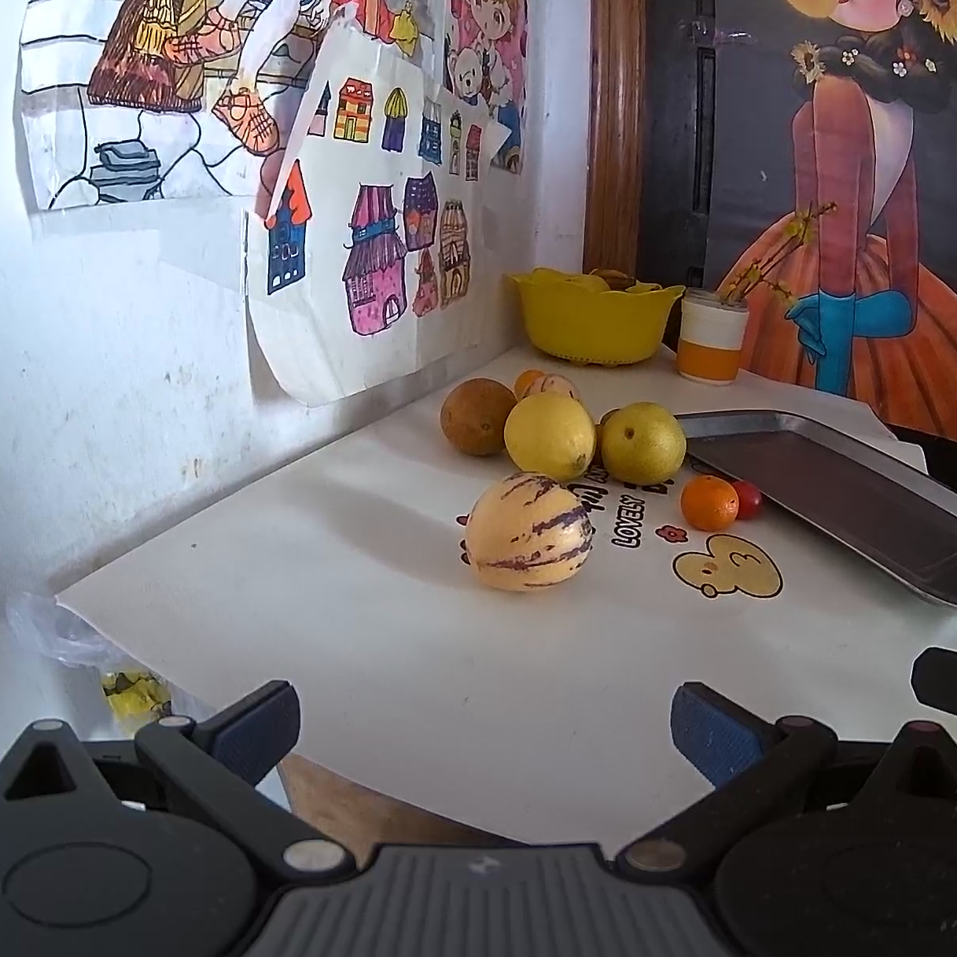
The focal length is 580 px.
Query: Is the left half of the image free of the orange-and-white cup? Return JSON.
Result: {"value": "yes"}
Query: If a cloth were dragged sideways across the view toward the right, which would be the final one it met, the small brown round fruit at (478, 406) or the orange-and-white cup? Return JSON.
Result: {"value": "the orange-and-white cup"}
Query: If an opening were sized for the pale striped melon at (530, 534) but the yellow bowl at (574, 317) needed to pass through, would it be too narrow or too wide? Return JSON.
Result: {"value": "too narrow"}
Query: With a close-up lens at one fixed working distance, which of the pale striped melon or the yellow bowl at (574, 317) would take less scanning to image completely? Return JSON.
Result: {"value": "the pale striped melon"}
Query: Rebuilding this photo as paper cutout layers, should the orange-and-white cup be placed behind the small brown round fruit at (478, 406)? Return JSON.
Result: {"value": "yes"}
